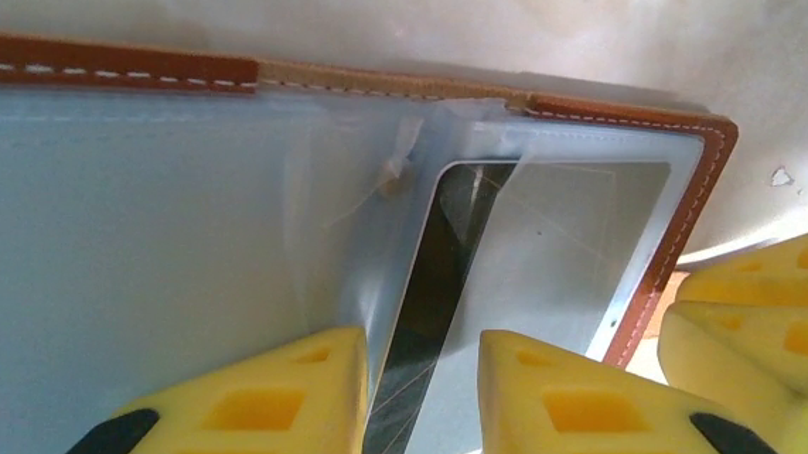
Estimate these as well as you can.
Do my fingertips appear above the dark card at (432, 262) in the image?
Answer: no
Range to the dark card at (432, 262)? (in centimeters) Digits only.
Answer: 9.0
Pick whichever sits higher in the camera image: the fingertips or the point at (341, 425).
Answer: the fingertips
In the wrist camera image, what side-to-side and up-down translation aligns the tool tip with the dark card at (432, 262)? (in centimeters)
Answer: right by 0.1 / up by 1.6
